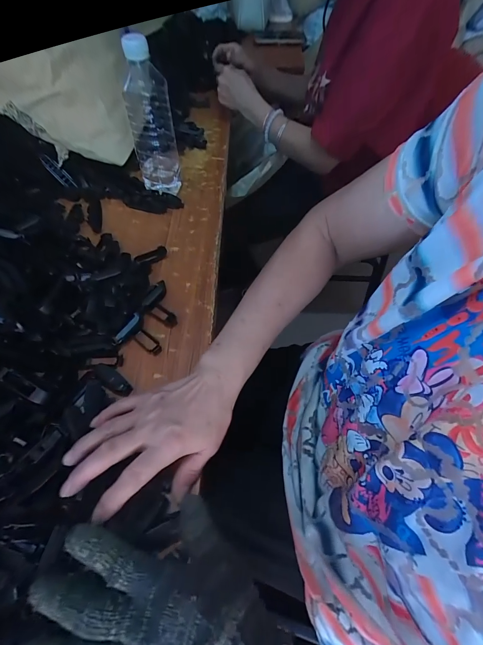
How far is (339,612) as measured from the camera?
0.308 metres

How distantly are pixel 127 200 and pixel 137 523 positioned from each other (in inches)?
19.28

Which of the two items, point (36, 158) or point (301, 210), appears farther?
point (301, 210)

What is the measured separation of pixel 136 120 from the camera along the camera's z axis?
442mm

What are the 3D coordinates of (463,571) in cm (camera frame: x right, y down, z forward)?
(12.8, 14.3, 17.3)

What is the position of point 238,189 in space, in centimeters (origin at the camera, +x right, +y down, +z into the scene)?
(-0.7, -34.5, 77.7)

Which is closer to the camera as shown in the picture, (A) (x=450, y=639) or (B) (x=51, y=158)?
(A) (x=450, y=639)

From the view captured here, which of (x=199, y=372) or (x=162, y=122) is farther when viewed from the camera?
(x=162, y=122)

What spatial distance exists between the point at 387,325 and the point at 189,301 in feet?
0.901

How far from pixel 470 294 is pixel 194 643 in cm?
30.7

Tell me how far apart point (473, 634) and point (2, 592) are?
0.344 metres

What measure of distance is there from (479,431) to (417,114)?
26.88 inches

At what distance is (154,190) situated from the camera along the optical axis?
53.8cm

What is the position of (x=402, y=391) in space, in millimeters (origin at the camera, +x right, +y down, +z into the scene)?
(124, 53, 231)

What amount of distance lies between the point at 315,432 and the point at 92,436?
24.8 cm

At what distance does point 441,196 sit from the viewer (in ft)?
0.726

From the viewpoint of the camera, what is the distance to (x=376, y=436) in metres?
0.249

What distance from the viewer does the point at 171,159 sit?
1.745 ft

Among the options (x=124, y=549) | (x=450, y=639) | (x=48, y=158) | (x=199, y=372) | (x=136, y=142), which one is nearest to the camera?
(x=450, y=639)

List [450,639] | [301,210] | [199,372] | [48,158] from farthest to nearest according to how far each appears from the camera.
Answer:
[301,210] → [48,158] → [199,372] → [450,639]

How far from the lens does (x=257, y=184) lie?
721mm

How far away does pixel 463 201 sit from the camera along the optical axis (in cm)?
19.0

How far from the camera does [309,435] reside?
1.212ft
